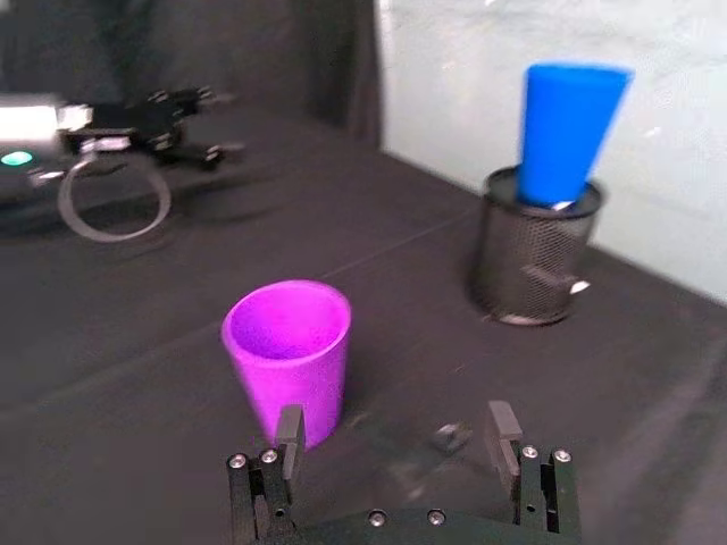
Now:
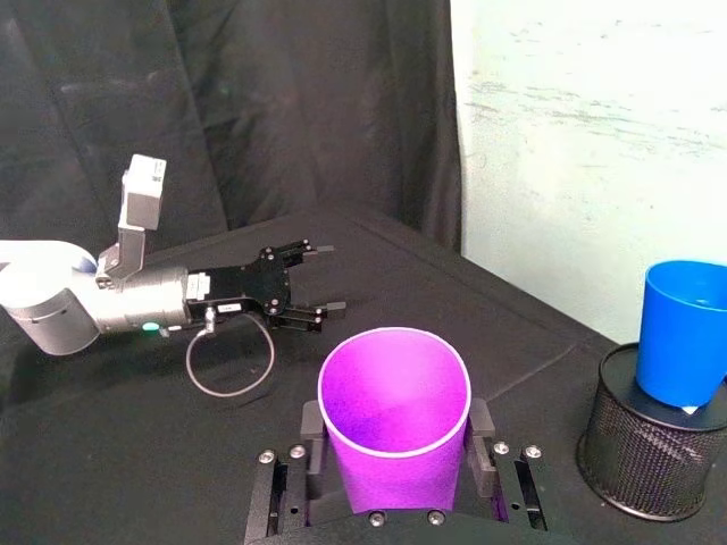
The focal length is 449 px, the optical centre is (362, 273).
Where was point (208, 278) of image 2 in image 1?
[88, 111]
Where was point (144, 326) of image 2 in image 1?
[9, 157]
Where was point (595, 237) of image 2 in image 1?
[504, 141]
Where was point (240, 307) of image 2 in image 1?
[125, 143]
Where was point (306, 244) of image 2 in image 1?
[204, 92]
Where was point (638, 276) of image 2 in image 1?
hidden
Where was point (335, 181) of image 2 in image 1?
[249, 79]
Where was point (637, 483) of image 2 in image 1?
[520, 284]
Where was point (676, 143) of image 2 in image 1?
[577, 36]
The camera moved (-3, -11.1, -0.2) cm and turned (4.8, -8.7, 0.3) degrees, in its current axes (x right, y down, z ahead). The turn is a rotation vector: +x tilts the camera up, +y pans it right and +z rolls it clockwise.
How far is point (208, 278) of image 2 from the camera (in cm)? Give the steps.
In image 1: (88, 111)
Lens distortion: small
With the camera's turn undone = (88, 111) rotated by (-4.8, 8.7, -0.3) degrees = (179, 164)
Parallax in y = 164 - 278 = -114 px
Pixels from centre = 164 - 273 = -109 px
Depth = (focal length × move down - pixels from centre × move ahead) / parallax = (449 × (-11.1) - (-109) × (-0.2)) / (-114) = (-4983.9 - 21.8) / (-114) = -5005.7 / (-114) = 43.9 cm
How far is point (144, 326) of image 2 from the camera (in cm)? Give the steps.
In image 1: (9, 157)
Lens distortion: small
With the camera's turn undone = (9, 157) rotated by (-4.8, 8.7, -0.3) degrees = (112, 207)
Parallax in y = 207 - 326 = -119 px
Pixels from centre = 207 - 273 = -66 px
Depth = (focal length × move down - pixels from centre × move ahead) / parallax = (449 × (-11.1) - (-66) × (-0.2)) / (-119) = (-4983.9 - 13.2) / (-119) = -4997.1 / (-119) = 42.0 cm
